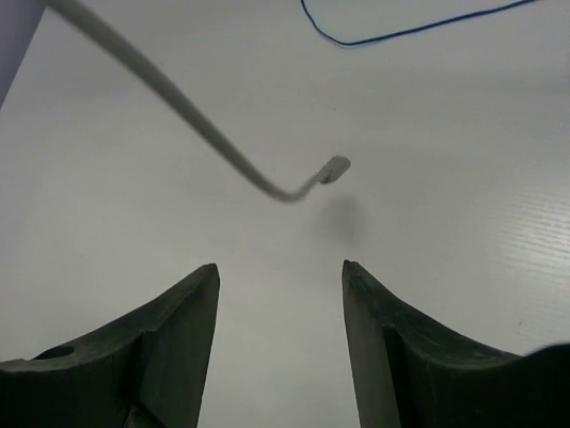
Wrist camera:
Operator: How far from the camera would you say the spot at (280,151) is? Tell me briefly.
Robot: 343 mm or so.
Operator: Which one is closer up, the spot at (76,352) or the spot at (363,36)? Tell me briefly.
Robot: Going with the spot at (76,352).
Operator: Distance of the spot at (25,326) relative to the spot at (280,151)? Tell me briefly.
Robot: Just about 325 mm.
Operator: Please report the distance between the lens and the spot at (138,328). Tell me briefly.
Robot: 91 mm from the camera.
